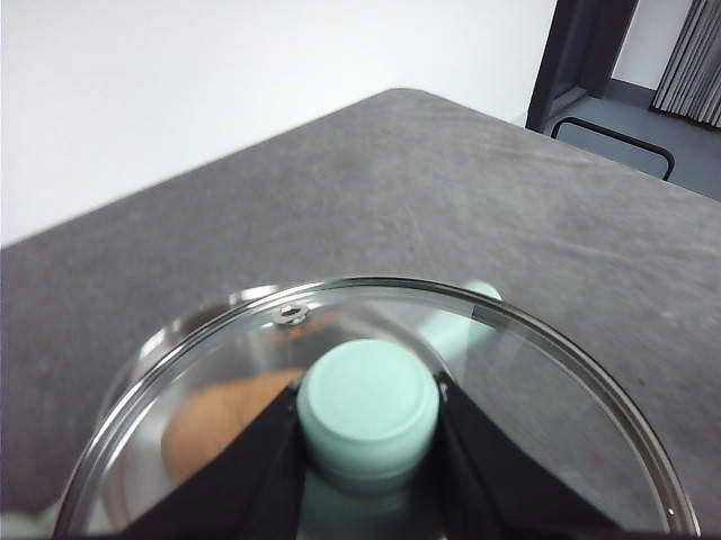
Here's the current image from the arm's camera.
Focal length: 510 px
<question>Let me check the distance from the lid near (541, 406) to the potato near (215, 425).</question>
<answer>103 millimeters or so.</answer>
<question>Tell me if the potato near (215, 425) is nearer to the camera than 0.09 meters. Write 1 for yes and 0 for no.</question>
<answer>0</answer>
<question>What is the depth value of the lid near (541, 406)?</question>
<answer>About 161 millimeters.</answer>
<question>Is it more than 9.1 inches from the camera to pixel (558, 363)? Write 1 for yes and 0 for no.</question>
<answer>0</answer>
